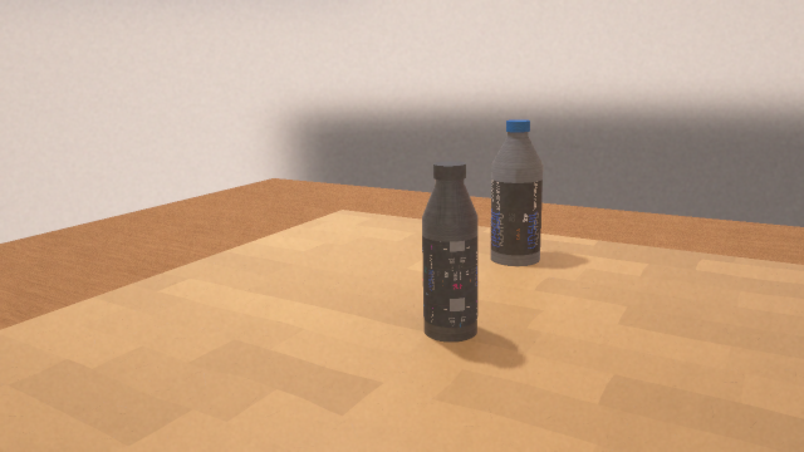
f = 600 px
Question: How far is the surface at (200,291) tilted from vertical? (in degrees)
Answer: 90°

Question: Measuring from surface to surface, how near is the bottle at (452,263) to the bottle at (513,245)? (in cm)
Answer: 18.5 centimetres

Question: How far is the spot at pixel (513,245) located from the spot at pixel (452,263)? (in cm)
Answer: 24.1 centimetres

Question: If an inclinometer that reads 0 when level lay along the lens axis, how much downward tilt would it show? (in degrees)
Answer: 15°

